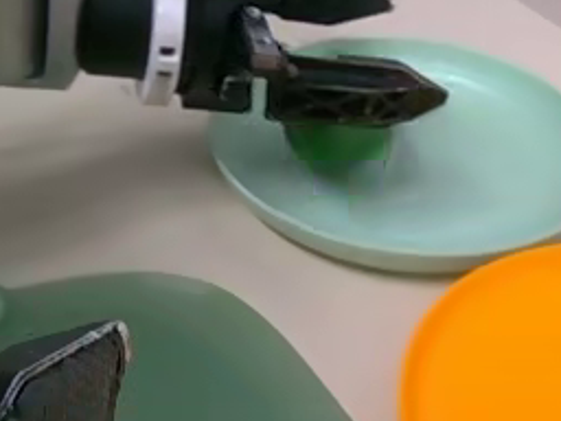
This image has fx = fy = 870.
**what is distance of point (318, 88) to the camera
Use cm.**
36.3 centimetres

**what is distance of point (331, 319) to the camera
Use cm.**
35.3 centimetres

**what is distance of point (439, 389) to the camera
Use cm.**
31.6 centimetres

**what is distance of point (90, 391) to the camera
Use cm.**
9.0 centimetres

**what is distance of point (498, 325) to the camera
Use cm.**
34.4 centimetres

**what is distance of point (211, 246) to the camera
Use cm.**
38.4 centimetres

